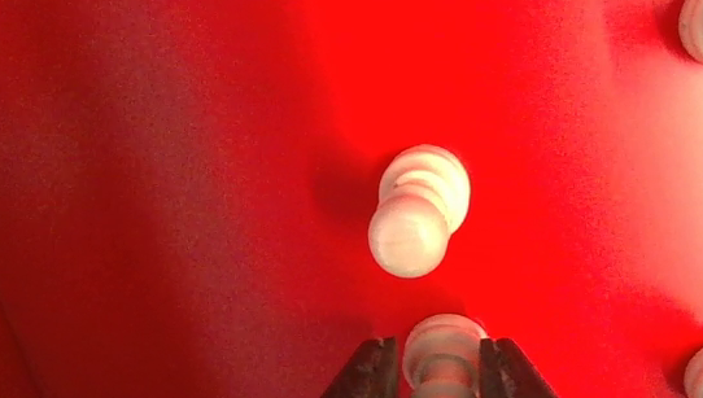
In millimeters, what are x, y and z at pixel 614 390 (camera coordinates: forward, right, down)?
(104, 50, 37)

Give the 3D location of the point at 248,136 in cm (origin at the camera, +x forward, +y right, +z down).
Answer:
(10.4, -1.8, -1.1)

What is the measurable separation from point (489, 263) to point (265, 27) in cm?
5.8

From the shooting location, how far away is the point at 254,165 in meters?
0.10

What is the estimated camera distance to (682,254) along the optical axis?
0.307 feet

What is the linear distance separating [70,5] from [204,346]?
0.224 feet

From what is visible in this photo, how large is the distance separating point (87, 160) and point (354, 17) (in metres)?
0.06

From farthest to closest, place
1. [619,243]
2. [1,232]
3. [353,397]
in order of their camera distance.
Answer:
[1,232]
[619,243]
[353,397]

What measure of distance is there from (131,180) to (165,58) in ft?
0.08

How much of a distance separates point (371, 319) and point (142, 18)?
68mm

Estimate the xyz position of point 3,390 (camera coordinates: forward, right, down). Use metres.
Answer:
(0.122, -0.067, 0.037)

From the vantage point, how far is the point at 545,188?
0.10 metres

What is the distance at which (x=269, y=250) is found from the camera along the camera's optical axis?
0.360 ft

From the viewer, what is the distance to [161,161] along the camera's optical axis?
108 millimetres

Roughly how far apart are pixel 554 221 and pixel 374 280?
3.5 centimetres

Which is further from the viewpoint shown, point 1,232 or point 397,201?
point 1,232

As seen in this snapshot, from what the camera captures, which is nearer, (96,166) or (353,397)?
(353,397)

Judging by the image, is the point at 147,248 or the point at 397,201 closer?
the point at 397,201

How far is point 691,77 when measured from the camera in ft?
0.28

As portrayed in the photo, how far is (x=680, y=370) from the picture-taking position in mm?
100

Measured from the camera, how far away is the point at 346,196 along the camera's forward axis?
0.10 metres

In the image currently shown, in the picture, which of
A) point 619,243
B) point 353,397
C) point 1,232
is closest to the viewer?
point 353,397

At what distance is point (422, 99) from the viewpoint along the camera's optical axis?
3.75 inches
